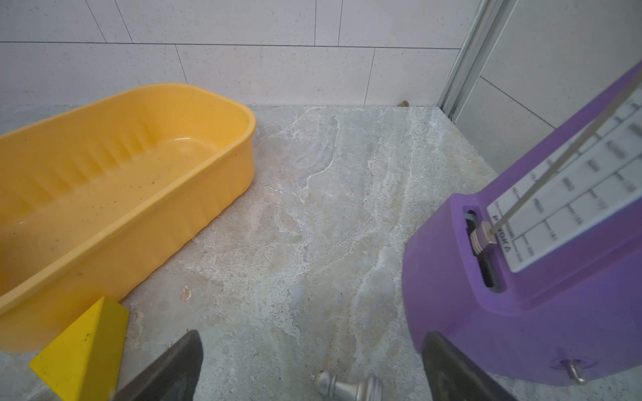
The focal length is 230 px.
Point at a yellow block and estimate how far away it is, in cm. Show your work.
Pixel: (77, 364)
Edges: (68, 327), (117, 379)
Span in the image = √((117 − 68)² + (379 − 327)²) = 71 px
Actual span ≈ 4.2 cm
Distance = focal length × actual span ÷ span in the image = 230 × 4.2 ÷ 71 = 13.6 cm
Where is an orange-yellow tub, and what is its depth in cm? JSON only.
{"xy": [121, 174], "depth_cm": 25.6}
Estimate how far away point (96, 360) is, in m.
0.13
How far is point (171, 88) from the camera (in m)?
0.27
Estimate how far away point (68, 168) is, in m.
0.22
